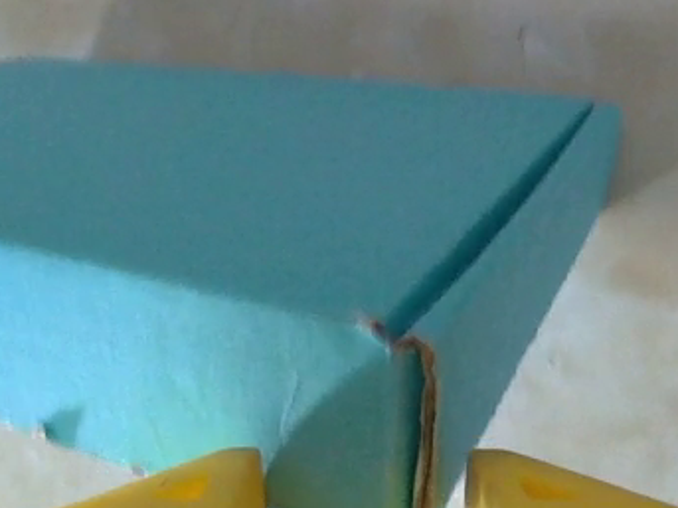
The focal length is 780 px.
Operator: Depth to the box located at x=125, y=206, please. Measure in inches. Round it. Leave out the unit.
Robot: 5
Operator: Depth to pixel x=176, y=479, please. Measure in inches. Round it. Leave out the unit.
Robot: 3
Operator: Depth to pixel x=427, y=372, please. Measure in inches. Round it. Leave out the unit.
Robot: 3
